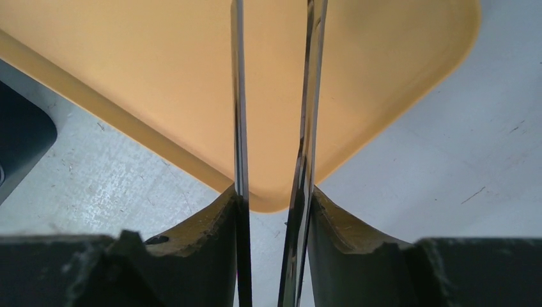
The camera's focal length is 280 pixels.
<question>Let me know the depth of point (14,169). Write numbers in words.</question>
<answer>Eighteen centimetres.</answer>
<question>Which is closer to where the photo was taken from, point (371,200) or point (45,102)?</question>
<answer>Point (45,102).</answer>
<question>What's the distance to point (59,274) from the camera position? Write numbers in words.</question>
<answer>Three centimetres.</answer>
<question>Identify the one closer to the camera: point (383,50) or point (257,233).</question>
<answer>Point (383,50).</answer>
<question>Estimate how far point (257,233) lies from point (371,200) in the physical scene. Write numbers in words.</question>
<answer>Twelve centimetres.</answer>
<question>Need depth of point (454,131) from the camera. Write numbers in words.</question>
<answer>Twenty-three centimetres.</answer>
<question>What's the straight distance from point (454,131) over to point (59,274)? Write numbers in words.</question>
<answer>Twenty-six centimetres.</answer>
